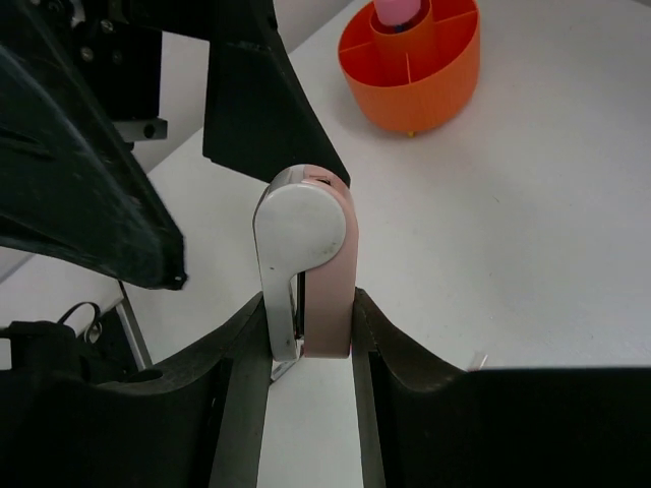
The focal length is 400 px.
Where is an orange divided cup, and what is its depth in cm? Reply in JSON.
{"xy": [412, 78], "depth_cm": 42.2}
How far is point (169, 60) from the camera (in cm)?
56.7
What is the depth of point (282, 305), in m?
0.124
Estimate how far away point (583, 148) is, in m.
0.400
